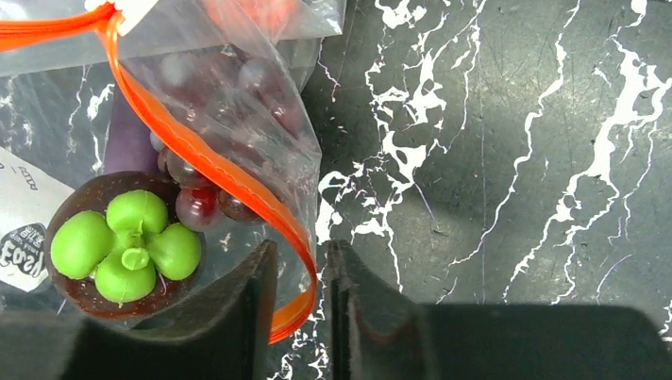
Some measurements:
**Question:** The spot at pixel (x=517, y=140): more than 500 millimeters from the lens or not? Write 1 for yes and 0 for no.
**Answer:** 0

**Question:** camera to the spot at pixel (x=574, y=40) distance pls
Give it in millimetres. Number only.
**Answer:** 212

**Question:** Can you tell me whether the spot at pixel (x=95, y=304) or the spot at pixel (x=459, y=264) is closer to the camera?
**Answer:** spot at pixel (x=95, y=304)

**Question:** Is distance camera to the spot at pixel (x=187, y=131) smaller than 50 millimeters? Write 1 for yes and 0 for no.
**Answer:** 0

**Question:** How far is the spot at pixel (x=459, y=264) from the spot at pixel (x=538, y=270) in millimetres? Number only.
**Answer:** 43

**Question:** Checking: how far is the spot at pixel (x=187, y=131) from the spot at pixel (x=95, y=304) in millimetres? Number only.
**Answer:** 86

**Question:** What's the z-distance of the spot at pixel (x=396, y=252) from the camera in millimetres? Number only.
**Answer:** 262

